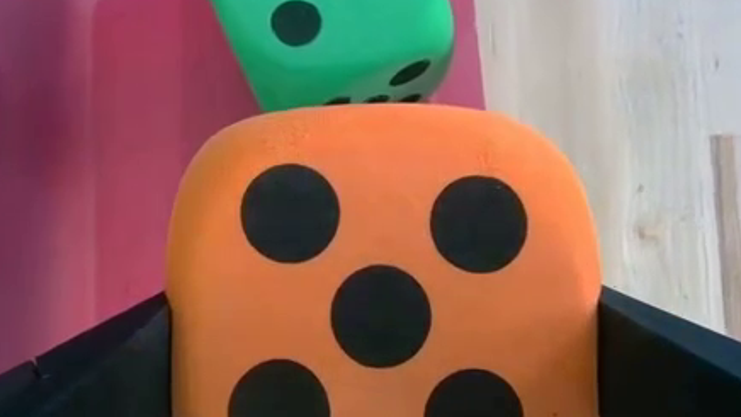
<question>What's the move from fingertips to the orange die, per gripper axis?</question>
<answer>My fingers reach the orange die once I move 0.3 cm to the left, 0.8 cm up and 1.2 cm back.</answer>
